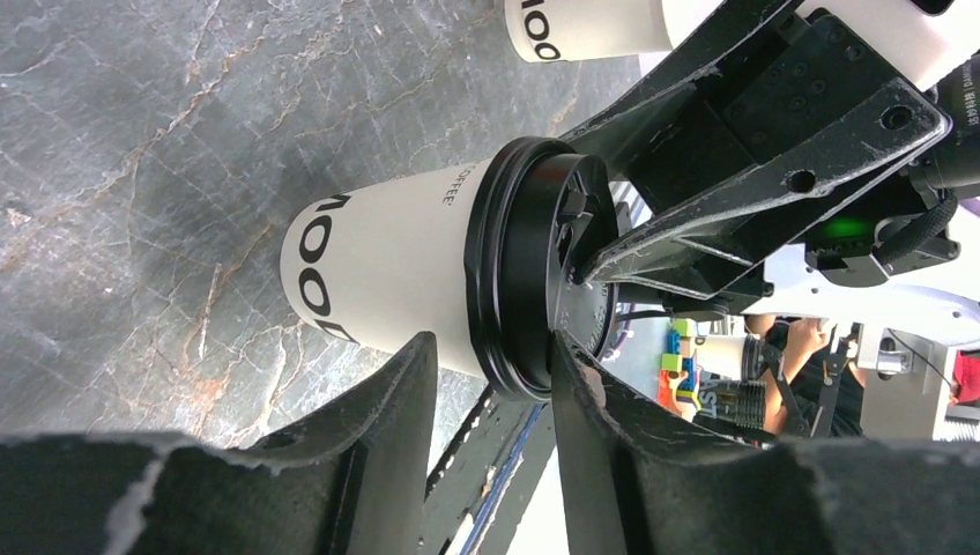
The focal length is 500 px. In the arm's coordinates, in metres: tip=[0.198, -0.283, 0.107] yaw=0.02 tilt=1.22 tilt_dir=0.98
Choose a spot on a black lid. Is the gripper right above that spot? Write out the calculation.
Black lid: at (542, 226)
Going straight down, the gripper lands at: (491, 341)
Offset right in the picture ≈ -0.003 m
Offset up in the picture ≈ 0.033 m
Picture right, in the arm's axes = (cos(yaw), sin(yaw)) = (cos(0.02), sin(0.02)) = (1.000, 0.020)
Picture up, in the arm's axes = (-sin(yaw), cos(yaw)) = (-0.020, 1.000)
Move = offset right × picture right + offset up × picture up = -0.003 × (1.000, 0.020) + 0.033 × (-0.020, 1.000) = (-0.004, 0.033) m
New position = tip + move = (0.198, -0.283) + (-0.004, 0.033) = (0.194, -0.250) m
Length of the move = √((-0.004)² + 0.033²) = 0.033 m
Lined up (within 0.02 m)? 0.033 ≥ 0.02, so no
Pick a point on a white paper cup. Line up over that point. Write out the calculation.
White paper cup: at (402, 266)
Going straight down, the gripper lands at: (491, 341)
Offset right in the picture ≈ -0.010 m
Offset up in the picture ≈ 0.023 m
Picture right, in the arm's axes = (cos(yaw), sin(yaw)) = (cos(0.02), sin(0.02)) = (1.000, 0.020)
Picture up, in the arm's axes = (-sin(yaw), cos(yaw)) = (-0.020, 1.000)
Move = offset right × picture right + offset up × picture up = -0.010 × (1.000, 0.020) + 0.023 × (-0.020, 1.000) = (-0.010, 0.023) m
New position = tip + move = (0.198, -0.283) + (-0.010, 0.023) = (0.188, -0.260) m
Length of the move = √((-0.010)² + 0.023²) = 0.025 m
Lined up before the move (within 0.02 m)? 0.025 ≥ 0.02, so no
